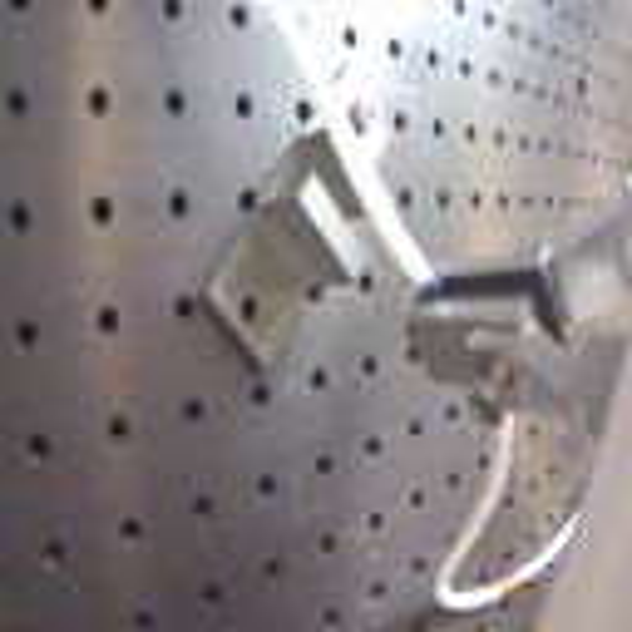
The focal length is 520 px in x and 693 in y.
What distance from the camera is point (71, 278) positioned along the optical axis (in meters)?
0.137

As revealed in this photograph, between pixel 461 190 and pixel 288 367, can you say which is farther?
pixel 461 190

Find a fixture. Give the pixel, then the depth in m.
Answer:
(278,249), 0.173 m

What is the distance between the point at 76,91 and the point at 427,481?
0.604 feet

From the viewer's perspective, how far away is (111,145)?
0.142m

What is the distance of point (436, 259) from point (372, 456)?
0.236ft

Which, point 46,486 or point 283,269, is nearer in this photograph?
point 46,486

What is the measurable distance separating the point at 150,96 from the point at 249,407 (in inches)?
3.26

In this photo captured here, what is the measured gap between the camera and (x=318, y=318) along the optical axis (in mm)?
189

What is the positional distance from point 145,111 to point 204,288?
46mm

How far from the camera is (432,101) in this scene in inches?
8.80

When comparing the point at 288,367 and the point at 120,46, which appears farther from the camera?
the point at 288,367

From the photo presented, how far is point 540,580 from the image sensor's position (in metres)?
0.300

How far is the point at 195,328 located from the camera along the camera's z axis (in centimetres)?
16.0

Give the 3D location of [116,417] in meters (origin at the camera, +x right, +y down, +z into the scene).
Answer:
(-0.062, 0.022, 0.147)

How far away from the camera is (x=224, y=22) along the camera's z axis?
0.533 ft

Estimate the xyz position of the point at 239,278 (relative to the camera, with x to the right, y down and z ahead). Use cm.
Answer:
(-2.6, -1.0, 16.5)

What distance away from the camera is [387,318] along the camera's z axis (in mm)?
210
